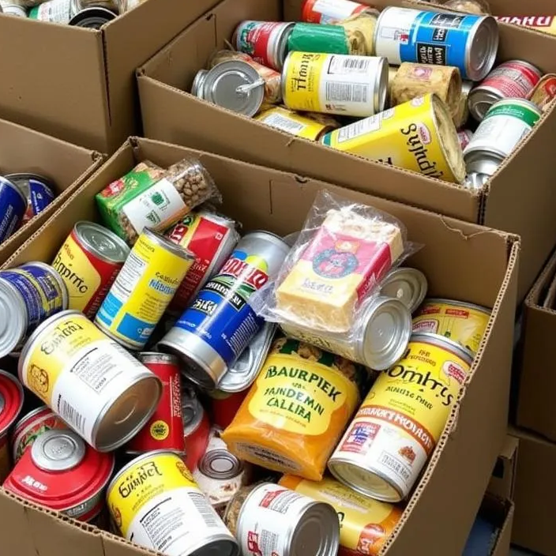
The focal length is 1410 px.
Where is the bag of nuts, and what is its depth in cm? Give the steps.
Location: (155, 197)
Opposite edges: (101, 215), (211, 178)
Span in the image = √((211 - 101)² + (215 - 178)²) = 116 px
Real span ≈ 10.9 cm
Distance from the camera = focal length × real span / span in the image = 1410 × 10.9 / 116 = 132.5 cm
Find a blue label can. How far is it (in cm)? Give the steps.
Location: (226, 310)
Opposite edges: (187, 375), (272, 234)
Span in the image = √((272 - 187)² + (375 - 234)²) = 165 px
Real span ≈ 14.3 cm
Distance from the camera = focal length × real span / span in the image = 1410 × 14.3 / 165 = 122.2 cm
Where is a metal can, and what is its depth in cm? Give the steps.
Location: (402, 420)
Opposite edges: (358, 490), (450, 341)
Span in the image = √((450 - 358)² + (490 - 341)²) = 175 px
Real span ≈ 14.2 cm
Distance from the camera = focal length × real span / span in the image = 1410 × 14.2 / 175 = 114.4 cm
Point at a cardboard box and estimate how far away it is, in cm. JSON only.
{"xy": [50, 46], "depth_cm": 139.7}
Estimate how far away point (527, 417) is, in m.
1.374
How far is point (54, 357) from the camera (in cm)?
115.3
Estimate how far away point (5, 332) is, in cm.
119.4
